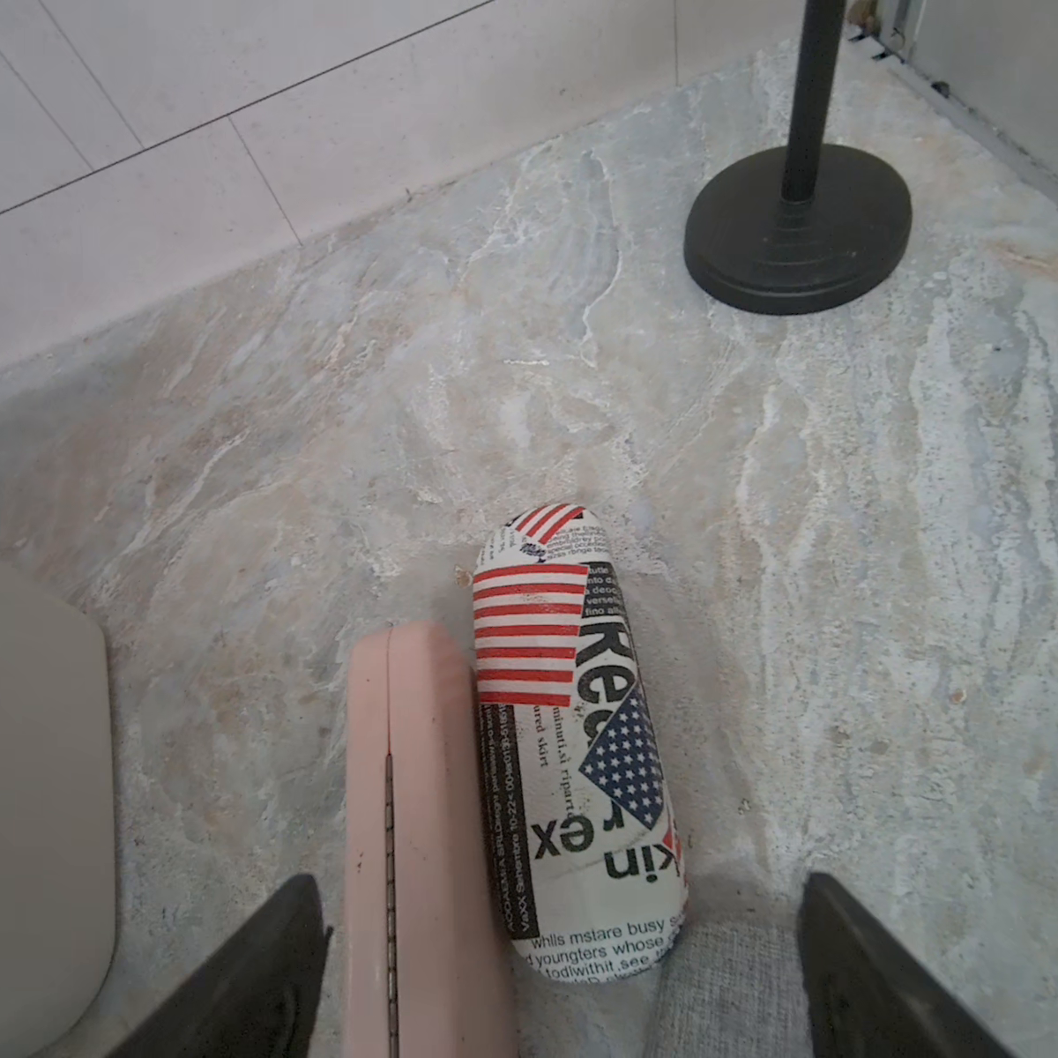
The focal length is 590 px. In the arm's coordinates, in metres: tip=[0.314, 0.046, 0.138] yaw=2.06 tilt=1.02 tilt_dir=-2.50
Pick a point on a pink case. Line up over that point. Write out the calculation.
Pink case: at (429, 994)
Going straight down, the gripper lands at: (630, 919)
Offset right in the image ~ -0.046 m
Offset up in the image ~ -0.016 m
Image right, in the arm's axes = (cos(yaw), sin(yaw)) = (cos(2.06), sin(2.06)) = (-0.470, 0.883)
Image up, in the arm's axes = (-sin(yaw), cos(yaw)) = (-0.883, -0.470)
Move = offset right * image right + offset up * image up = -0.046 * (-0.470, 0.883) + (-0.016) * (-0.883, -0.470) = (0.036, -0.033) m
Goal = tip + move = (0.314, 0.046) + (0.036, -0.033) = (0.350, 0.013) m
Length of the move = sqrt(0.036**2 + (-0.033)**2) = 0.049 m
Lined up already (within 0.02 m)? 0.049 >= 0.02, so no
